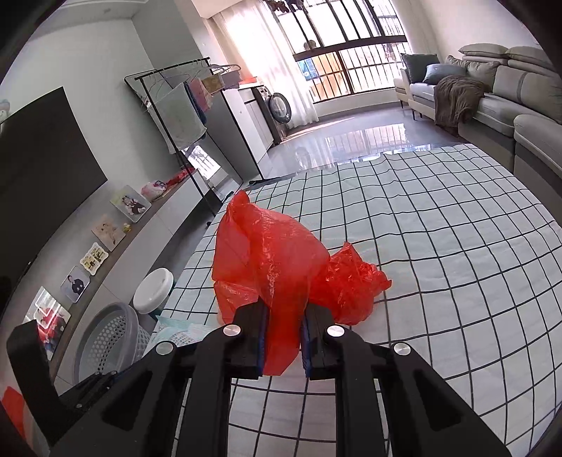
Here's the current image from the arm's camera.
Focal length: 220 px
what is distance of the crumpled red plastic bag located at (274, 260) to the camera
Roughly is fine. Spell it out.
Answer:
One hundred two millimetres.
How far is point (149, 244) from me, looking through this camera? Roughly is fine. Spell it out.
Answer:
One thousand forty-six millimetres.
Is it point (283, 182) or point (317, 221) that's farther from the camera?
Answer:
Point (283, 182).
